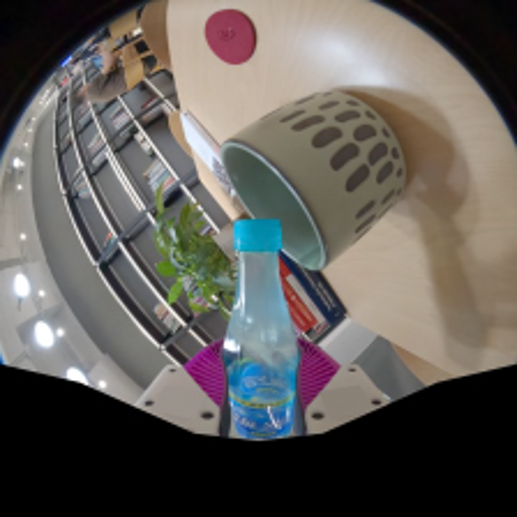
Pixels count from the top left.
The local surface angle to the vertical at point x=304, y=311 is 10°.
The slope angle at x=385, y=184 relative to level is 87°.
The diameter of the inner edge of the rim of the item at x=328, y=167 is 89 mm.
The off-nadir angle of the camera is 85°.
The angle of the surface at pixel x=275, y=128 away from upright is 5°.
